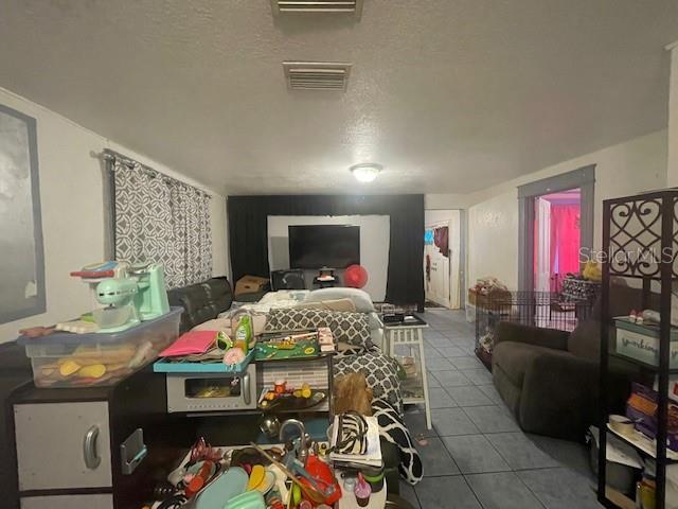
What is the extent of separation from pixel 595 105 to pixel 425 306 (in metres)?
4.48

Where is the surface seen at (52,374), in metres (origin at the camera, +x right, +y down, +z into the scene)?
(-0.75, 0.31, 0.74)

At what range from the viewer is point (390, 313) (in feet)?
7.88

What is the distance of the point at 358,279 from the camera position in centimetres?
484

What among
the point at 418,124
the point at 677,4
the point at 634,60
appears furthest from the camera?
the point at 418,124

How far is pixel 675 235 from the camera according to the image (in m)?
1.26

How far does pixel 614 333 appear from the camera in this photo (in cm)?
150

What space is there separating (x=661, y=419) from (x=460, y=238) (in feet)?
14.1

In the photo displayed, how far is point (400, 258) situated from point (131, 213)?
4022 millimetres

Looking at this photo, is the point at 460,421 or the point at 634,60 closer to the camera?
the point at 634,60

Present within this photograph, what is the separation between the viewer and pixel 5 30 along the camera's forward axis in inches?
40.4

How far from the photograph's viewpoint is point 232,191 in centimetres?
451

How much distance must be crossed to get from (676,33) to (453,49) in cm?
84

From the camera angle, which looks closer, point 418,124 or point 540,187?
point 418,124

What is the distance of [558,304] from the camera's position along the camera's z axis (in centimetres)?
324

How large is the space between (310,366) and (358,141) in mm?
1782

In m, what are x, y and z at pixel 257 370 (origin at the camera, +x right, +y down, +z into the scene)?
(-0.29, 0.42, 1.02)

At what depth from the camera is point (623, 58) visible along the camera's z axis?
1.25 meters

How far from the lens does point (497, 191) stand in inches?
169

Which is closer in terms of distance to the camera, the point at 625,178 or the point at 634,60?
the point at 634,60

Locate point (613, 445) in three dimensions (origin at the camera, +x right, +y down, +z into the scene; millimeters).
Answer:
(1451, 1009, 1505)

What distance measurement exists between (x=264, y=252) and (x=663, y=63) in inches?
183

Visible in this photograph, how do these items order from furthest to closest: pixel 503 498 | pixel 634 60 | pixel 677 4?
pixel 503 498 > pixel 634 60 > pixel 677 4
